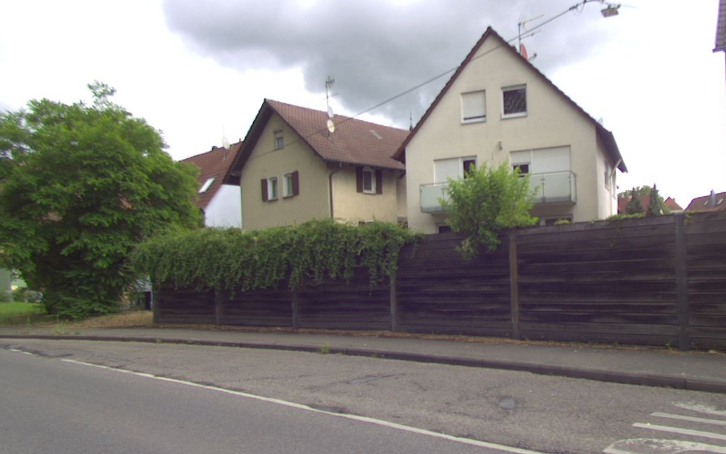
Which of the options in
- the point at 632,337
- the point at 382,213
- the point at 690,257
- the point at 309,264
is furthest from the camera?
the point at 382,213

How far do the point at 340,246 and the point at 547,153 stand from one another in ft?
44.5

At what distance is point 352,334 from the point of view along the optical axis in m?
13.3

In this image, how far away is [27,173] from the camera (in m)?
19.2

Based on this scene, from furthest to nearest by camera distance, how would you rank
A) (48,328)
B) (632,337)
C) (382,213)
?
(382,213) > (48,328) > (632,337)

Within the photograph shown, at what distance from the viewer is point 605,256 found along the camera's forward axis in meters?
9.59

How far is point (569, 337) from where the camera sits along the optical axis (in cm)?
1004

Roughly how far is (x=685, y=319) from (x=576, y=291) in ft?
6.08

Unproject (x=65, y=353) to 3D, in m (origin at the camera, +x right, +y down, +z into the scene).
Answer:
(-6.66, 2.80, 14.28)

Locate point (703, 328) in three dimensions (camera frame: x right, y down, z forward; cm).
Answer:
(505, 145, 844)

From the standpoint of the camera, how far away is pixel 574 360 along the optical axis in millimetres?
8321

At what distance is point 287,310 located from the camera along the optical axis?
1503 centimetres

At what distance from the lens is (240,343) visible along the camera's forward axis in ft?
42.8

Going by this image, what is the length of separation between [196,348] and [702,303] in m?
10.1

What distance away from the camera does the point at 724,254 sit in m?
8.27

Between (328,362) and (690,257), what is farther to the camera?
(328,362)

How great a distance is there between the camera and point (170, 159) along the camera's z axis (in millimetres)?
20669

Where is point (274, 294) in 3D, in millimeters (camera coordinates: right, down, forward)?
(-2184, 1655, 15367)

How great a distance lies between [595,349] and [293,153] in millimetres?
23485

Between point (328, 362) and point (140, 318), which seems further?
point (140, 318)

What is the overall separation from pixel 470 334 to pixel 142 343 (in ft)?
26.3

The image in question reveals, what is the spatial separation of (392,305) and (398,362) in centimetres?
297

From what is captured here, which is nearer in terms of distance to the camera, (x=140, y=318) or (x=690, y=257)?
(x=690, y=257)
